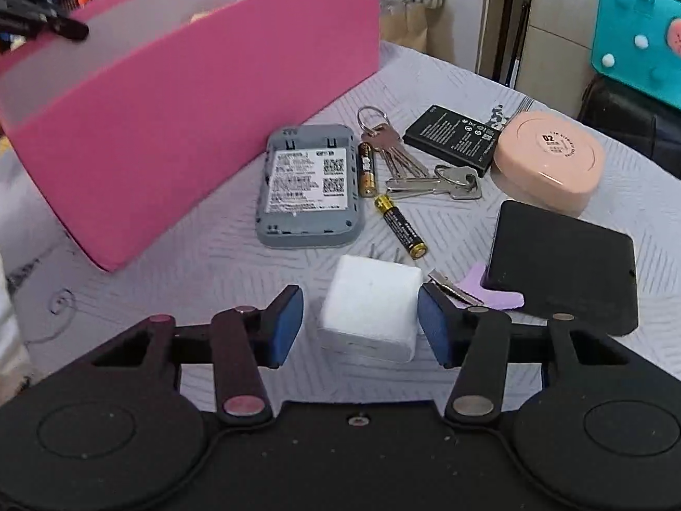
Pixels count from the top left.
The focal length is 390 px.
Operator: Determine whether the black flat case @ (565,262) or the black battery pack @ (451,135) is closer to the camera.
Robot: The black flat case.
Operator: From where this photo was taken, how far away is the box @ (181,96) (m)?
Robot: 0.19 meters.
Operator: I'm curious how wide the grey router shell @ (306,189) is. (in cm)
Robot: 6 centimeters.
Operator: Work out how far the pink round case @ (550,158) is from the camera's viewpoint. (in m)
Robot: 0.22 meters.
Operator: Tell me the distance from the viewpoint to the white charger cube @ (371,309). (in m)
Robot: 0.16 meters.
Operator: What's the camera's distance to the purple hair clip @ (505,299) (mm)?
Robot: 170 millimeters.
